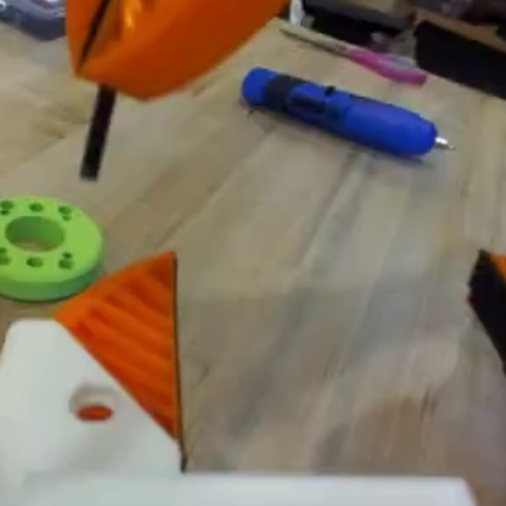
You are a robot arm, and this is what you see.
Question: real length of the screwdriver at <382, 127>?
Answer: Around 0.238 meters

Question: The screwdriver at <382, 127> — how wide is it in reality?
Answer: Around 0.045 meters

